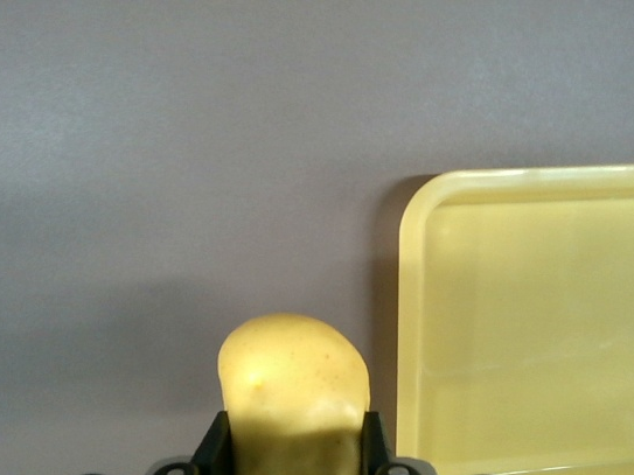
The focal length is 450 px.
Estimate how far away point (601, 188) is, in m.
0.28
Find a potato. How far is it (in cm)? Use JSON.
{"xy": [293, 444], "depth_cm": 12.7}
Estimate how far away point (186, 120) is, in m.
0.26
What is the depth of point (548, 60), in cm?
27.3
